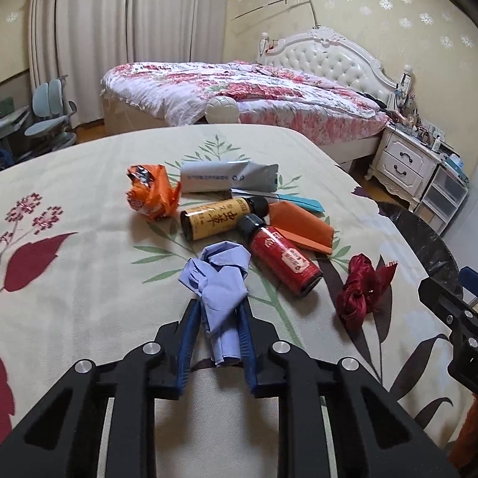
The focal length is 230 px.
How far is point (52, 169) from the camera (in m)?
0.259
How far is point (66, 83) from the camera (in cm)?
159.3
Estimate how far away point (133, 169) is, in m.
0.172
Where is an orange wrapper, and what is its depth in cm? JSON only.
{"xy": [151, 195], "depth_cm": 15.9}
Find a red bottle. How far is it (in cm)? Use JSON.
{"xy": [296, 271], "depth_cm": 13.5}
